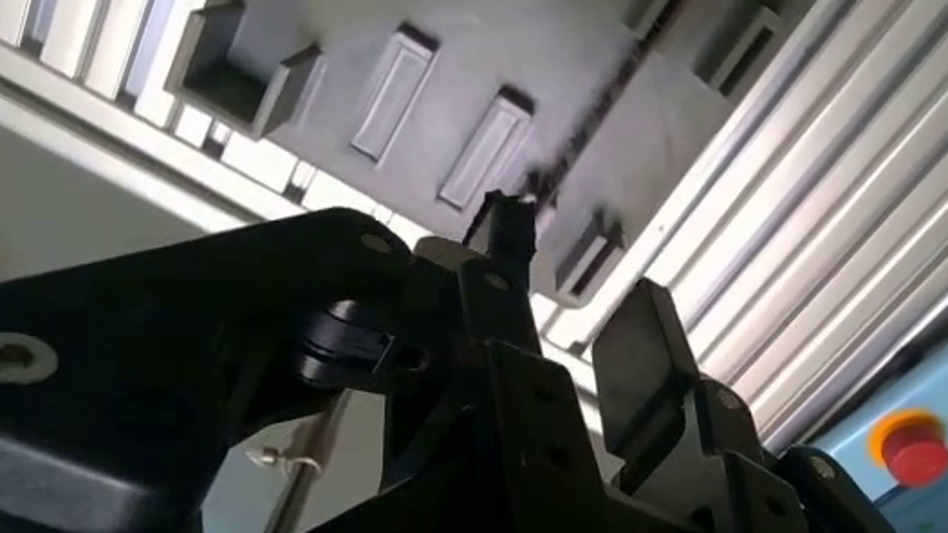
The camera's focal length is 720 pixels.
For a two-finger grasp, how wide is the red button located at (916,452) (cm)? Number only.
2.8
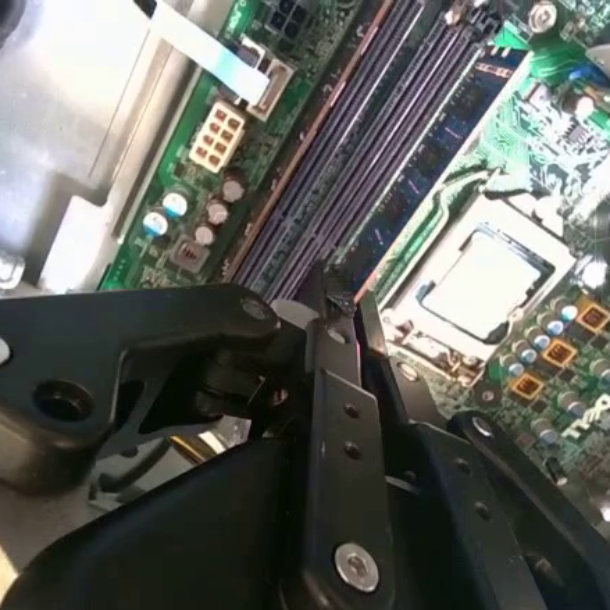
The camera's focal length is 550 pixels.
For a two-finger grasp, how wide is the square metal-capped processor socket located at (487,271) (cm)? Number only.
5.5
